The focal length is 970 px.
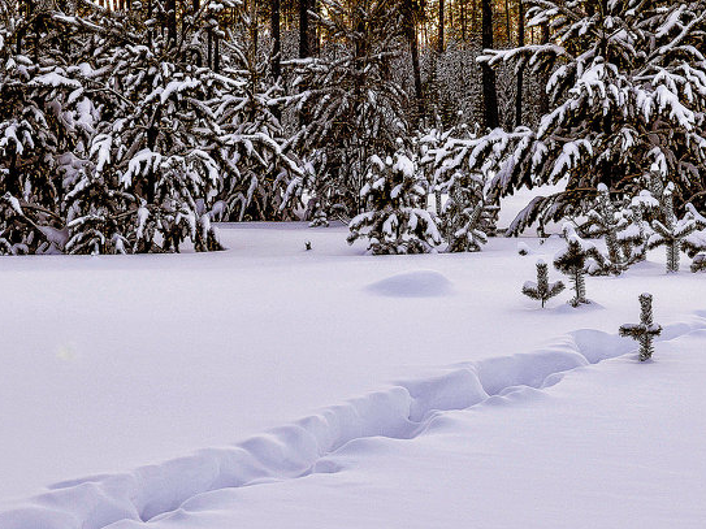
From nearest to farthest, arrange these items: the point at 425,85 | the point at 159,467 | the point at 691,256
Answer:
the point at 159,467, the point at 691,256, the point at 425,85

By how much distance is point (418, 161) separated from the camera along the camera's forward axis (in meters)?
18.3

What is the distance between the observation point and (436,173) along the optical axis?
14.5 meters

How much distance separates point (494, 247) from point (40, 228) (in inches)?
262

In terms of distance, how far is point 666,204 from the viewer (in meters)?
12.0

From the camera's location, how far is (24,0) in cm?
1480

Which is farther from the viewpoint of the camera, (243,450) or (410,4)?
(410,4)

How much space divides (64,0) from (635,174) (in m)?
9.04

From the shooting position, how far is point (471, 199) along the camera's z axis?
1469 centimetres

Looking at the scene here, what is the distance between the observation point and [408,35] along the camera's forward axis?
1394 inches

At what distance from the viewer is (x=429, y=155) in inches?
643

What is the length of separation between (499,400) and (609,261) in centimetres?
649

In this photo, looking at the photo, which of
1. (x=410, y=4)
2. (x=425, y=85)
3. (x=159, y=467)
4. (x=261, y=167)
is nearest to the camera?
(x=159, y=467)

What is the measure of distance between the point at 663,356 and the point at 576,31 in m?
8.41

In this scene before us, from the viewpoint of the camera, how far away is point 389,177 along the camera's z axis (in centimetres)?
1504

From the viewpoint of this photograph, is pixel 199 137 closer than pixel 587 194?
No

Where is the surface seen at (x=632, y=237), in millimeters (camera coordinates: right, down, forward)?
(3372, -320, 11444)

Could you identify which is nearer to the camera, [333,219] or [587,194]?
[587,194]

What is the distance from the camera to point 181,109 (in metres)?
15.5

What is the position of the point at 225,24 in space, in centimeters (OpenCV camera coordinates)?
(-225, -432, 1768)

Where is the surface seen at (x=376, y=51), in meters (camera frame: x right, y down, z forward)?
(0.45, -4.09, 18.57)

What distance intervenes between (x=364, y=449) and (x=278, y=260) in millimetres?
8745

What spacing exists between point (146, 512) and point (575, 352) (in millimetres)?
3609
